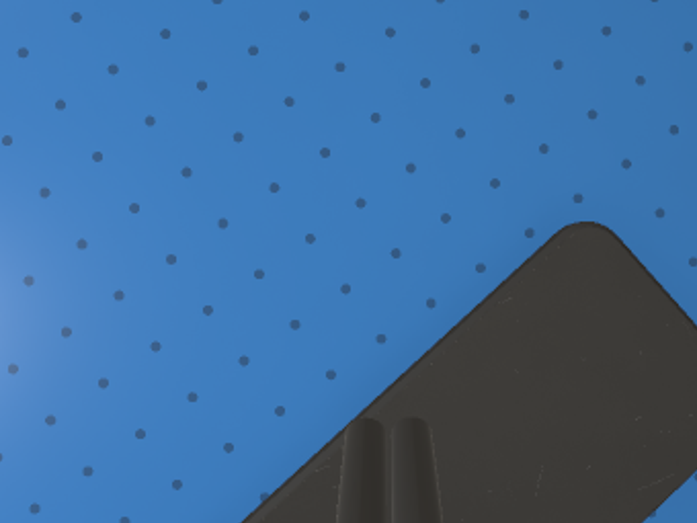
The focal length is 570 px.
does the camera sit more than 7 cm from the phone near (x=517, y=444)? yes
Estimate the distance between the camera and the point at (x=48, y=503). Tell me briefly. Estimated at 17 cm.
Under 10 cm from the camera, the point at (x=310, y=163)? no
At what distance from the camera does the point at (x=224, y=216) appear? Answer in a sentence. The camera is 16 cm from the point at (x=224, y=216).
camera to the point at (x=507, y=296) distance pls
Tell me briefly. Approximately 15 cm.
